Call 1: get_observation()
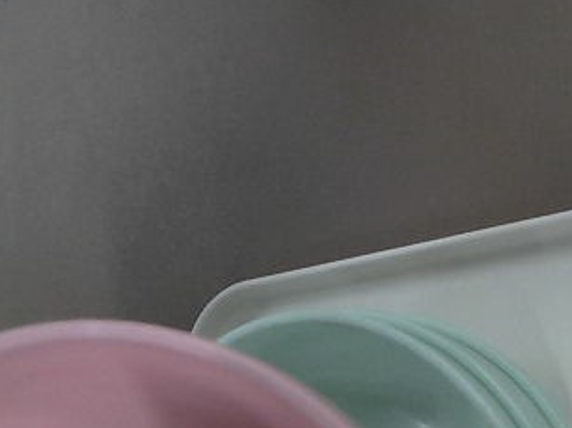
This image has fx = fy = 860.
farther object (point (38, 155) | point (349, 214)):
point (38, 155)
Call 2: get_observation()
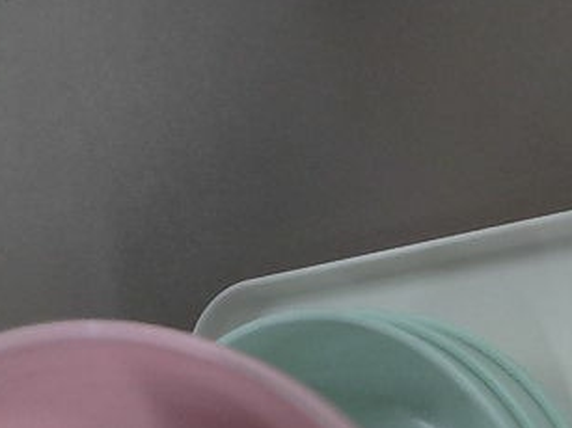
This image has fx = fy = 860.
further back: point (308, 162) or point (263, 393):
point (308, 162)
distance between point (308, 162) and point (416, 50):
6.2 centimeters
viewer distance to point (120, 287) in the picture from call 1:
39.6 centimeters
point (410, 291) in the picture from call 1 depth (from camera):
30.7 centimeters
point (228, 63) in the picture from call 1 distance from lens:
37.6 centimeters
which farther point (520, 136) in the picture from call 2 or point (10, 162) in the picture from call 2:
point (10, 162) in the picture from call 2
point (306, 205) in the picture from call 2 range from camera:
34.4 centimeters
